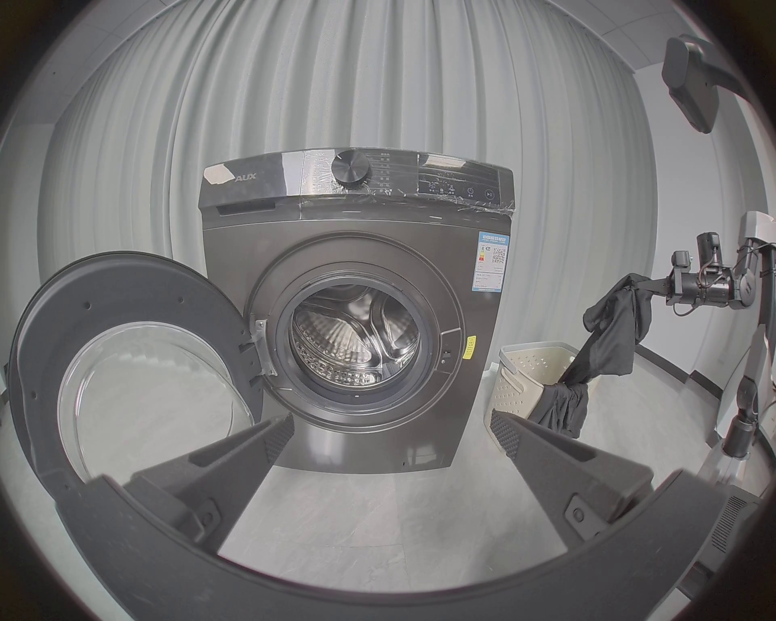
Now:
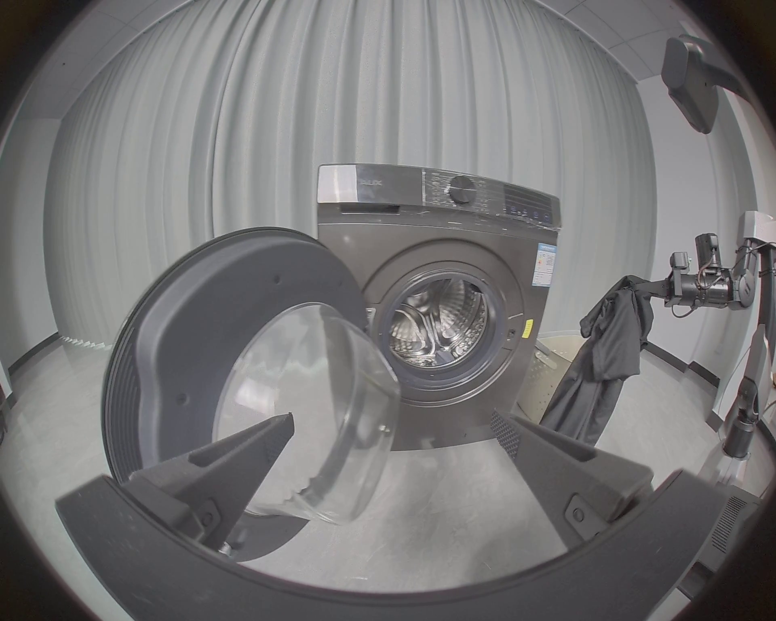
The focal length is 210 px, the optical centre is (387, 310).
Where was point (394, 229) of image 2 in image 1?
[272, 228]
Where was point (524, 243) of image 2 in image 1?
[454, 233]
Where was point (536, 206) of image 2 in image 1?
[472, 181]
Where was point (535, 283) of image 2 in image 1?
[476, 287]
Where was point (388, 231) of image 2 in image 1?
[266, 230]
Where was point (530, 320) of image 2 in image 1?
[472, 337]
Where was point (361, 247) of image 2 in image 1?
[241, 252]
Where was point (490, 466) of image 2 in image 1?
[434, 501]
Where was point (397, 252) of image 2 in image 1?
[278, 255]
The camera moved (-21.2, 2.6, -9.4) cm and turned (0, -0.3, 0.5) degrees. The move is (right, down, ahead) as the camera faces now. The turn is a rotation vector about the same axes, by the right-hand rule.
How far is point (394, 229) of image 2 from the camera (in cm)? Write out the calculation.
In image 1: (272, 228)
Lens distortion: too large to triangulate
Depth by eye ≈ 41.5 cm
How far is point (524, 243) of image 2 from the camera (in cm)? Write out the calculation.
In image 1: (454, 233)
Lens distortion: too large to triangulate
Depth by eye ≈ 43.7 cm
